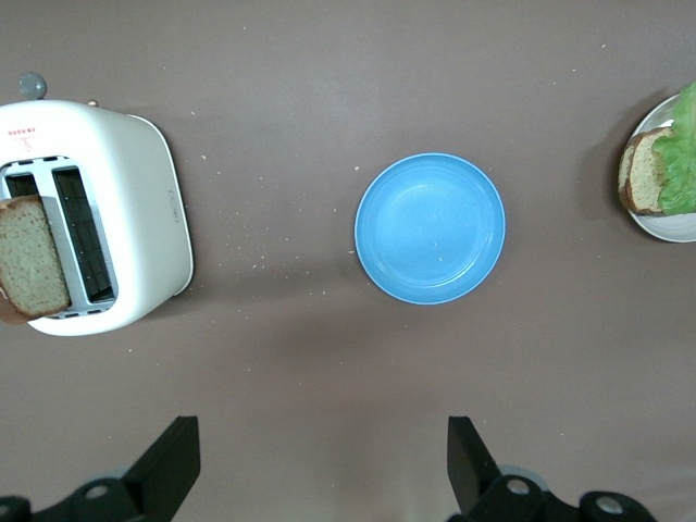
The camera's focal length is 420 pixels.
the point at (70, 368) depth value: 58.7 centimetres
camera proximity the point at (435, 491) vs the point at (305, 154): the point at (305, 154)
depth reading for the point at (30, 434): 60.4 centimetres
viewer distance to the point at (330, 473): 64.3 centimetres
